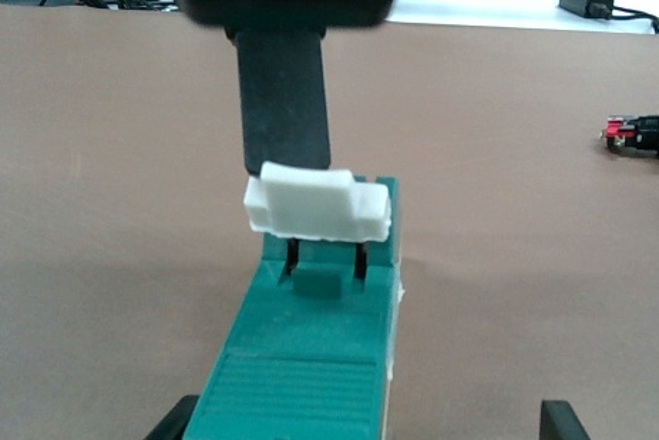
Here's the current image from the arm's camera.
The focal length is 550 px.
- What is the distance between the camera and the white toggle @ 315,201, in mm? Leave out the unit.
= 143
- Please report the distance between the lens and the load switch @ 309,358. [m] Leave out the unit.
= 0.141
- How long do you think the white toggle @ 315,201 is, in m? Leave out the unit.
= 0.039
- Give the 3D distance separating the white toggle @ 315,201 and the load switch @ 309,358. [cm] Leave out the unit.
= 4.0
